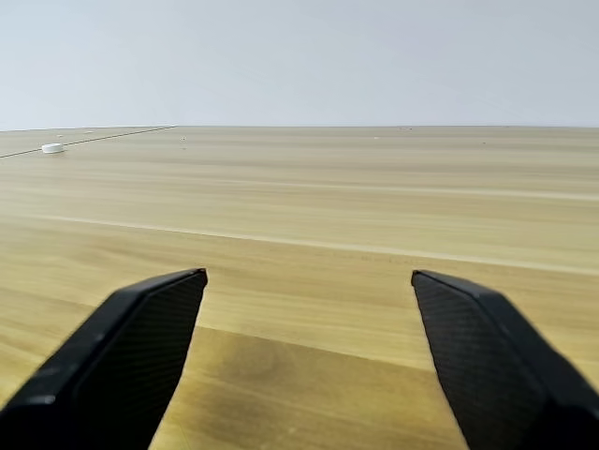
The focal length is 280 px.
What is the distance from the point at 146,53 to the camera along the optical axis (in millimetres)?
561

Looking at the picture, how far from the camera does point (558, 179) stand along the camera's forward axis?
10.88 inches

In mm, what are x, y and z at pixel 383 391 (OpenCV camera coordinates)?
(28, 52, 100)

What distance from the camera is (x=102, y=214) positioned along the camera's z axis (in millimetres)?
245

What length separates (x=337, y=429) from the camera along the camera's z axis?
9.0 cm

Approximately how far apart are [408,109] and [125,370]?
0.569m

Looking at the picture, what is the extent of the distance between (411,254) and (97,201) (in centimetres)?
28.6

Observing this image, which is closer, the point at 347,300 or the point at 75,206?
the point at 347,300

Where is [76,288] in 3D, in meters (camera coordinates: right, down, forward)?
(-0.127, 0.025, 0.158)

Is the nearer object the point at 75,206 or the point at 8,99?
the point at 75,206

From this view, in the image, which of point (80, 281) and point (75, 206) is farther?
point (75, 206)

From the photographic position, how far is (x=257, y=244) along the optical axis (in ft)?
0.628

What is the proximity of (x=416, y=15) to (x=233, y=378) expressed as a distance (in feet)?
1.834

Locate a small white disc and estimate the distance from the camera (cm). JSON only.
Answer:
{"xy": [52, 148], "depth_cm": 49.0}

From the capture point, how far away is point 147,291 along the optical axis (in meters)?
0.068

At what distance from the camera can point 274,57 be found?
1.693 feet

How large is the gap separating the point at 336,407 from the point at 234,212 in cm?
17.9

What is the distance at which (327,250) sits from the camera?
18.1 centimetres
